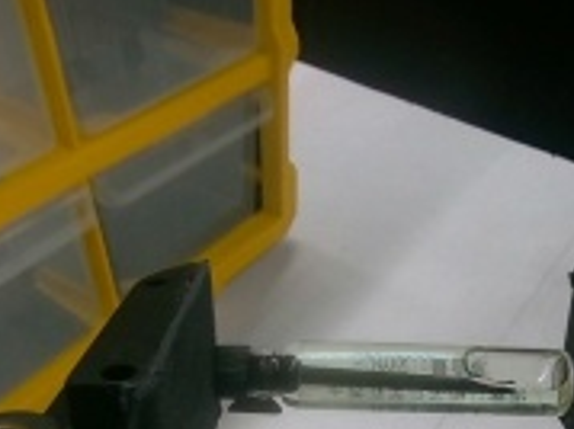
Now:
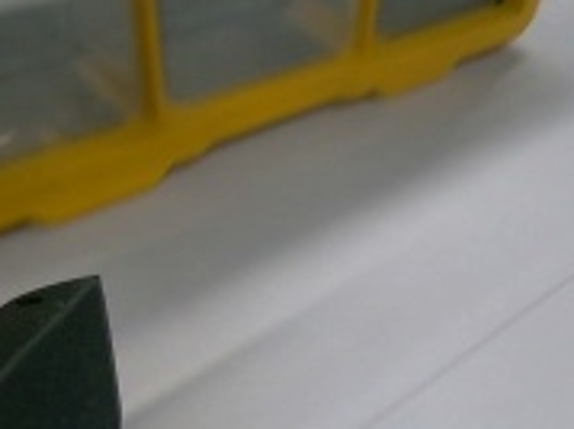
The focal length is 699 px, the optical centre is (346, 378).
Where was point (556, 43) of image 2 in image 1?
[328, 222]
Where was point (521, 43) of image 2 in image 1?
[289, 237]
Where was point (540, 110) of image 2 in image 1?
[314, 320]
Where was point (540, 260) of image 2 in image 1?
out of view
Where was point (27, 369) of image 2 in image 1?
on the gripper
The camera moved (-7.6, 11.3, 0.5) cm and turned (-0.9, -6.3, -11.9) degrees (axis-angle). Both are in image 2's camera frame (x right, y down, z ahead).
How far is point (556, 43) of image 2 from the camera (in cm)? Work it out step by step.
Same point in image 1: (328, 222)
Lens distortion: small
Without the rotation = (328, 222) rotated by (0.9, 6.3, 11.9) degrees = (439, 217)
Parallax in y = 217 - 43 = 174 px
Pixels from centre = 217 - 378 = -161 px
Depth = (focal length · move down - pixels from centre · move ahead) / parallax = (699 · 11.3 - (-161) · 0.5) / 174 = (7898.7 - (-80.5)) / 174 = 7979.2 / 174 = 45.9 cm
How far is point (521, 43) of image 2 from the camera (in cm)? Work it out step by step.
Same point in image 1: (289, 237)
Lens distortion: small
Without the rotation = (289, 237) rotated by (0.9, 6.3, 11.9) degrees = (397, 225)
Parallax in y = 225 - 43 = 182 px
Pixels from centre = 225 - 378 = -153 px
Depth = (focal length · move down - pixels from centre · move ahead) / parallax = (699 · 11.3 - (-153) · 0.5) / 182 = (7898.7 - (-76.5)) / 182 = 7975.2 / 182 = 43.8 cm
